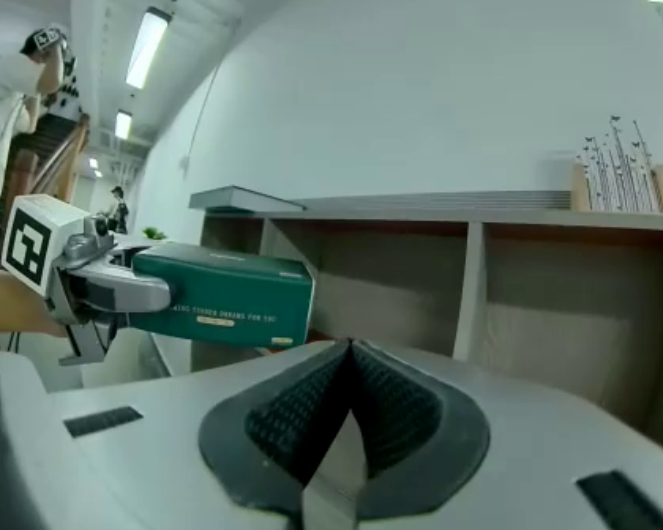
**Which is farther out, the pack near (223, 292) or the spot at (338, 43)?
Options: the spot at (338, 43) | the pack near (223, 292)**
the spot at (338, 43)

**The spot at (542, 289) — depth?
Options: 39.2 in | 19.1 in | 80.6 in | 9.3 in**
9.3 in

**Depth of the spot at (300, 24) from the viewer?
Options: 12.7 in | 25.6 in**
25.6 in

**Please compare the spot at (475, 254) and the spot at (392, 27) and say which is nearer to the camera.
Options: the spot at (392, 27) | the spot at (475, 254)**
the spot at (475, 254)

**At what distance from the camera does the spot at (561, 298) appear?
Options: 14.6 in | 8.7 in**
8.7 in

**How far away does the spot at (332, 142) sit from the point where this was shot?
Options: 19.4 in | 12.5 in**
19.4 in

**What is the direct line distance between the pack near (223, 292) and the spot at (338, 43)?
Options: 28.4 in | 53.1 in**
28.4 in

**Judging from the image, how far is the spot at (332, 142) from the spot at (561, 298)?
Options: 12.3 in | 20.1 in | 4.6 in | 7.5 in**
20.1 in

